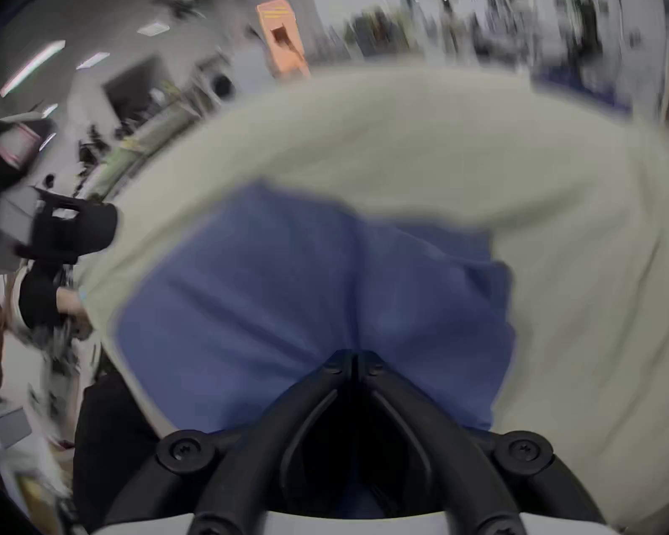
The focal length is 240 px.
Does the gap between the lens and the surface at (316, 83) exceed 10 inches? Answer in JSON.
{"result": true}
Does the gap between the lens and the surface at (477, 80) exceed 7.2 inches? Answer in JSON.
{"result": true}
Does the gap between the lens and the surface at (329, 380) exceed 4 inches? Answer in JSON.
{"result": false}
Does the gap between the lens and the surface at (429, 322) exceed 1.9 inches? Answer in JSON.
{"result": true}
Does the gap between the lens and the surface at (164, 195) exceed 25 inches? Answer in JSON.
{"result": false}
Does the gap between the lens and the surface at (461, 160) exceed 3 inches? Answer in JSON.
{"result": true}
